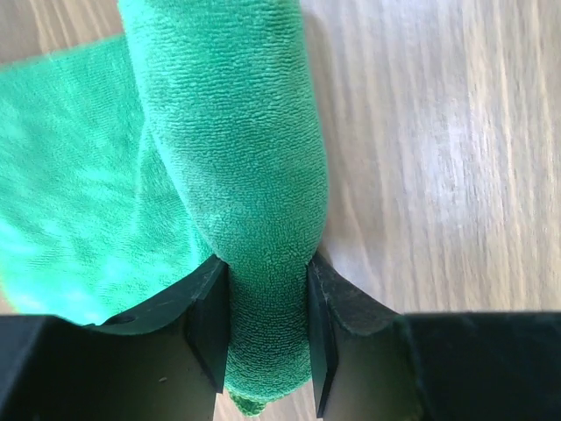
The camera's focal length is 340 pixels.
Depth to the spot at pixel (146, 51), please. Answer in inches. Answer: Roughly 4.4in.
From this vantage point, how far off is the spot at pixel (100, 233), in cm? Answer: Depth: 17.6cm.
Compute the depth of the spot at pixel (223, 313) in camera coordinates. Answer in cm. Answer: Roughly 11.9cm from the viewpoint.
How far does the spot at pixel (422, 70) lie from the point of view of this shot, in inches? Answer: Somewhere near 5.4in.
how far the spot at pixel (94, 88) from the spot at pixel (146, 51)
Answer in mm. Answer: Approximately 56mm.
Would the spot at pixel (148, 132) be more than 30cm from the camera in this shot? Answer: no
